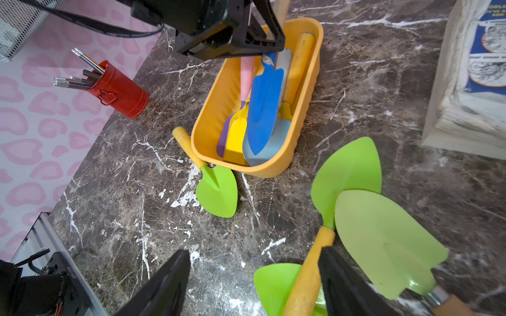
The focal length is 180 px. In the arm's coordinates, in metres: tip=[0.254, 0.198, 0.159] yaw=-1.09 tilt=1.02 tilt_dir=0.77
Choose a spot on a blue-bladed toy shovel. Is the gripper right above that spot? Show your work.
Blue-bladed toy shovel: at (264, 109)
Going straight down, the gripper lands at: (302, 261)
Error right in the picture ≈ -0.016 m
Error up in the picture ≈ 0.166 m
Picture right, in the arm's axes = (cos(yaw), sin(yaw)) = (cos(-1.09), sin(-1.09)) = (0.462, -0.887)
Picture up, in the arm's axes = (-sin(yaw), cos(yaw)) = (0.887, 0.462)
Move = error right × picture right + error up × picture up = -0.016 × (0.462, -0.887) + 0.166 × (0.887, 0.462) = (0.140, 0.091) m
Goal = tip + move = (0.254, 0.198) + (0.140, 0.091) = (0.394, 0.289) m
Distance to move = √(0.140² + 0.091²) = 0.167 m
Lined up (within 0.02 m)? 0.167 ≥ 0.02, so no
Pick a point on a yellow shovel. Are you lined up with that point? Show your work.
Yellow shovel: at (236, 133)
Going straight down, the gripper lands at: (302, 261)
Error right in the picture ≈ -0.081 m
Error up in the picture ≈ 0.175 m
Picture right, in the arm's axes = (cos(yaw), sin(yaw)) = (cos(-1.09), sin(-1.09)) = (0.462, -0.887)
Picture up, in the arm's axes = (-sin(yaw), cos(yaw)) = (0.887, 0.462)
Move = error right × picture right + error up × picture up = -0.081 × (0.462, -0.887) + 0.175 × (0.887, 0.462) = (0.118, 0.153) m
Goal = tip + move = (0.254, 0.198) + (0.118, 0.153) = (0.372, 0.351) m
Distance to move = √(0.118² + 0.153²) = 0.193 m
Lined up (within 0.02 m)? 0.193 ≥ 0.02, so no
